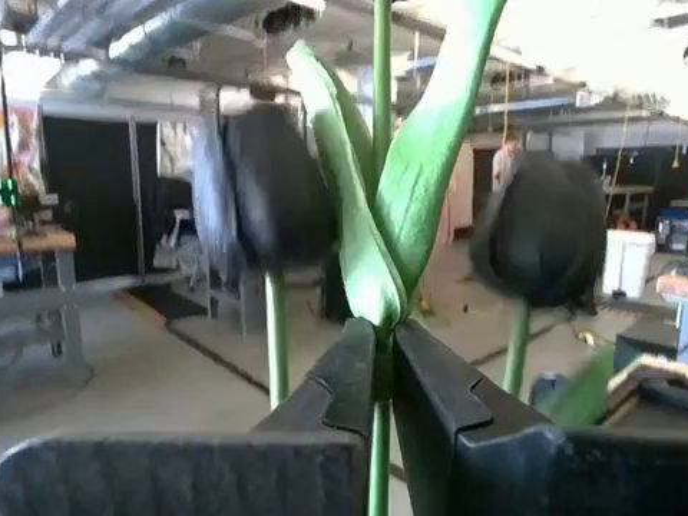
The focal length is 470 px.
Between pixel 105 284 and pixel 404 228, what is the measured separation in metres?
5.066

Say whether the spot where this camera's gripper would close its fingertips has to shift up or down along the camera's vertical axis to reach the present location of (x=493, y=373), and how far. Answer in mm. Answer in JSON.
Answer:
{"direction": "down", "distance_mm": 691}

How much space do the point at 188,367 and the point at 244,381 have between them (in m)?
0.445

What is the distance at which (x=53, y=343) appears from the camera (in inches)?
111.26

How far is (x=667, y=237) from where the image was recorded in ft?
16.142

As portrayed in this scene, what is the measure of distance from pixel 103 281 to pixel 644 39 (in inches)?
225.38

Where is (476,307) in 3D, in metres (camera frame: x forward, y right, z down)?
(4.229, 1.207, 0.450)

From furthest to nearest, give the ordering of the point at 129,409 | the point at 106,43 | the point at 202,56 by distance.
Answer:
the point at 202,56, the point at 106,43, the point at 129,409

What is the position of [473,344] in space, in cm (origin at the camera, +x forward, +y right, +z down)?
(332.5, 93.0, 62.1)

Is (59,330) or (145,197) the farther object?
(145,197)

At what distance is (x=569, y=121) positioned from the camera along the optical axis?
5144 mm

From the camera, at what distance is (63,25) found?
4104 mm

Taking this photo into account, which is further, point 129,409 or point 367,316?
point 129,409

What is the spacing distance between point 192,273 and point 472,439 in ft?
16.748

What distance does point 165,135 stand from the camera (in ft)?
15.850

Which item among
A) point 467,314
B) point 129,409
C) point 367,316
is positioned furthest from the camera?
point 467,314

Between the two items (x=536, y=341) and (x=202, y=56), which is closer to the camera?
(x=536, y=341)

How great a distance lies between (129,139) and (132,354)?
2.425 m

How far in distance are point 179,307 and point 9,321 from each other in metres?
1.510

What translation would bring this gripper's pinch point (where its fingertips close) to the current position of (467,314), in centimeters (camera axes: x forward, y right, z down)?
(391.8, 106.5, 47.0)

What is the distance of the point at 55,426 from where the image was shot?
2190mm

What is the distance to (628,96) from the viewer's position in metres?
4.911

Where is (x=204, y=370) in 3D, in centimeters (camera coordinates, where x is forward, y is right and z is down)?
(284.6, -86.0, 69.3)

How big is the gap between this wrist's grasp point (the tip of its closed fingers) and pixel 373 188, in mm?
38

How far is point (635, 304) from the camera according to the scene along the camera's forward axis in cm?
416.6

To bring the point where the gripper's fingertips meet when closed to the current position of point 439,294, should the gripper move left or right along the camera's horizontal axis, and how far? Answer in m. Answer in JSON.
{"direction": "right", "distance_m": 0.938}

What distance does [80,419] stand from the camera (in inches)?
88.71
